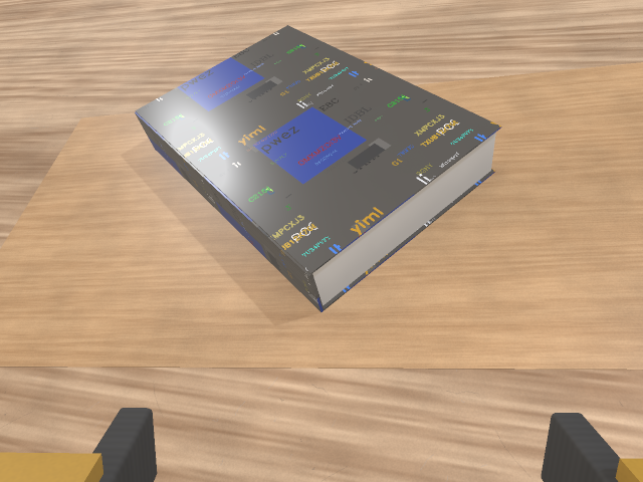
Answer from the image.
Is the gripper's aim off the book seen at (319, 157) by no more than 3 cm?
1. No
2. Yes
1.
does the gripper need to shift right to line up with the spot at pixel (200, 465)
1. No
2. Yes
1.
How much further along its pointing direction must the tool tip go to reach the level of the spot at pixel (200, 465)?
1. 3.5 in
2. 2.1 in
1.
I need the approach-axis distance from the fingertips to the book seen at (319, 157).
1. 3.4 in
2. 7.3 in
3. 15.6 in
2.
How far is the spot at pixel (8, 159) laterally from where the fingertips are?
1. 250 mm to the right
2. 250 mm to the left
2.
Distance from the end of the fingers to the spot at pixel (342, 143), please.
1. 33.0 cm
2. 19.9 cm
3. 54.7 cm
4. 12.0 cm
2.
